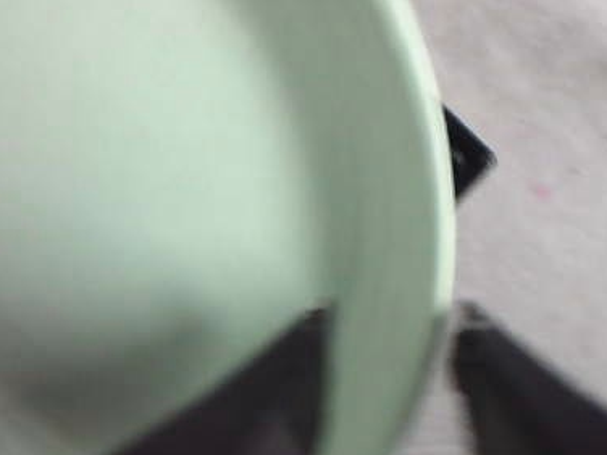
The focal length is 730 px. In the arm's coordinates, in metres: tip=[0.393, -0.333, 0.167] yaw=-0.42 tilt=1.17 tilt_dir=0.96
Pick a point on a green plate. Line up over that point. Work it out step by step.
Green plate: at (159, 125)
Going straight down, the gripper lands at: (380, 344)
Offset right in the picture ~ -0.050 m
Offset up in the picture ~ 0.076 m
Picture right, in the arm's axes = (cos(yaw), sin(yaw)) = (cos(-0.42), sin(-0.42)) = (0.913, -0.408)
Picture up, in the arm's axes = (-sin(yaw), cos(yaw)) = (0.408, 0.913)
Move = offset right * picture right + offset up * picture up = -0.050 * (0.913, -0.408) + 0.076 * (0.408, 0.913) = (-0.015, 0.090) m
Target = tip + move = (0.393, -0.333) + (-0.015, 0.090) = (0.378, -0.243) m
Length of the move = sqrt((-0.015)**2 + 0.090**2) = 0.091 m
Lined up before the move (within 0.02 m)? 0.091 >= 0.02, so no
